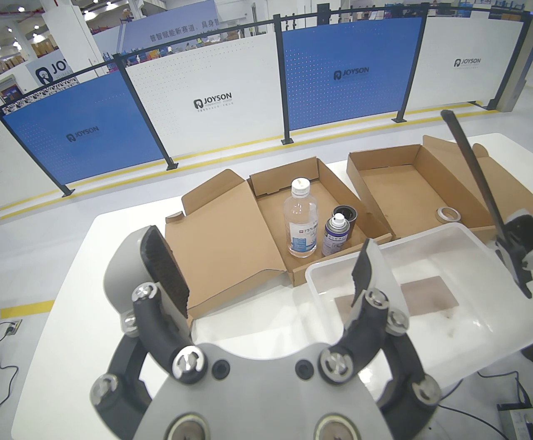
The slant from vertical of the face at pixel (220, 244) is 75°.
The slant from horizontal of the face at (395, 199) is 1°.
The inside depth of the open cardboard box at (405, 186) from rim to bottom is 62 mm.
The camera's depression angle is 47°.
